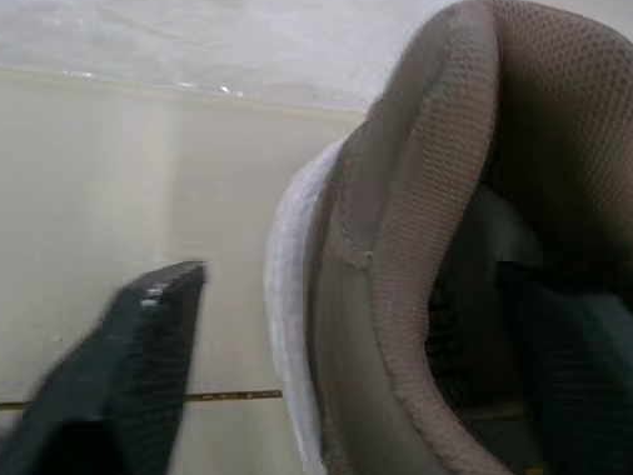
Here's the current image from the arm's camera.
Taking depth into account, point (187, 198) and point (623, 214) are 137mm apart.
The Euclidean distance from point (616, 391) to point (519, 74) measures 48mm.
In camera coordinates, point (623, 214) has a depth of 79mm.
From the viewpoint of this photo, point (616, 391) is 63mm away.
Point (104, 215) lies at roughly 171mm from the camera.
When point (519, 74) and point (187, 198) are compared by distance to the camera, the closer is point (519, 74).
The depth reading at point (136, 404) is 64mm.
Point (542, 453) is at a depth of 82mm.
